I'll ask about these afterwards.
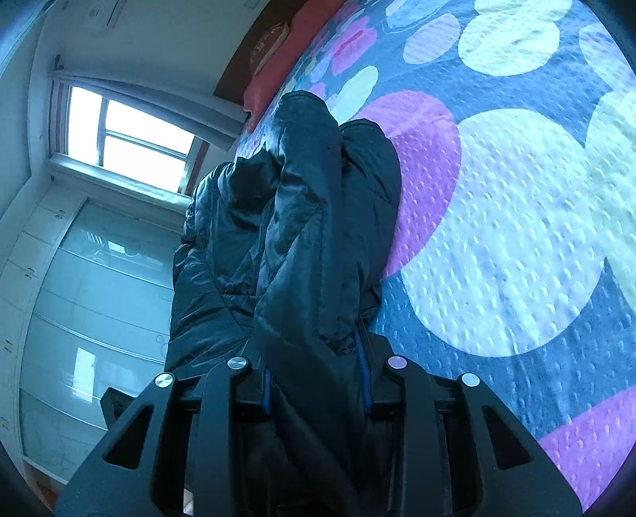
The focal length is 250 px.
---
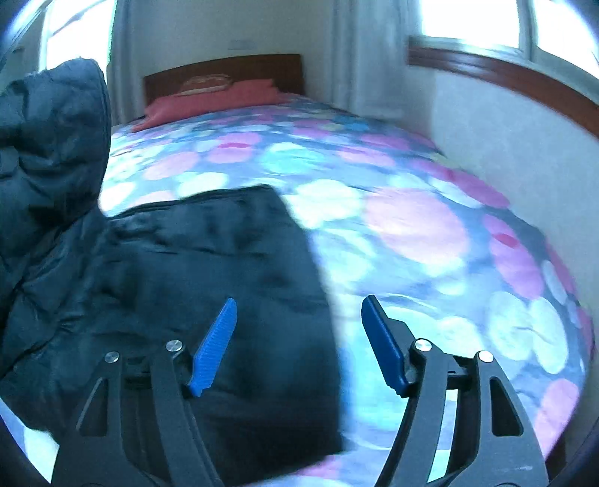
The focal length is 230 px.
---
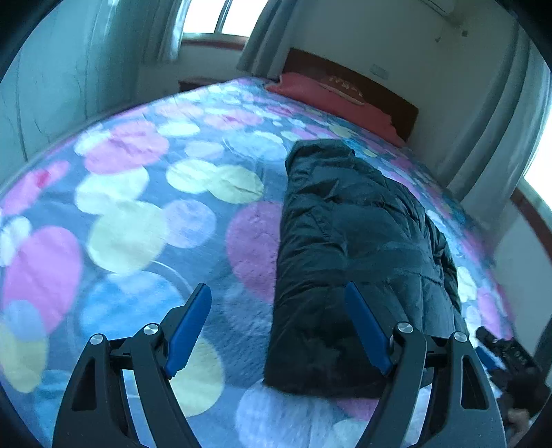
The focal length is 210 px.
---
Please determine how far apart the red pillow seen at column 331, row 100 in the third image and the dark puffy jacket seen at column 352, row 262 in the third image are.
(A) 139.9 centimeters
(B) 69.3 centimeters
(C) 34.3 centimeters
A

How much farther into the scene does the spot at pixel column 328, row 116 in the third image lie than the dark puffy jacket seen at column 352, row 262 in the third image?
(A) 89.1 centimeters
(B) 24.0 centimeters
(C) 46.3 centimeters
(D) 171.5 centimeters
A

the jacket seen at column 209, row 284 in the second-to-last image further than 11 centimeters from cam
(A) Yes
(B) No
A

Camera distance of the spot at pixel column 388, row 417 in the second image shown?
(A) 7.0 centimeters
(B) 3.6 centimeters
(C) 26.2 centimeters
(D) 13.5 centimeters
D

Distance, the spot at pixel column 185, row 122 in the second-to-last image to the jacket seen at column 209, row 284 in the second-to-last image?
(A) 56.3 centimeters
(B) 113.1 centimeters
B

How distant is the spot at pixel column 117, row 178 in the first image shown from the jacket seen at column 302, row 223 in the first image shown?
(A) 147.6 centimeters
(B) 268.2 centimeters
B

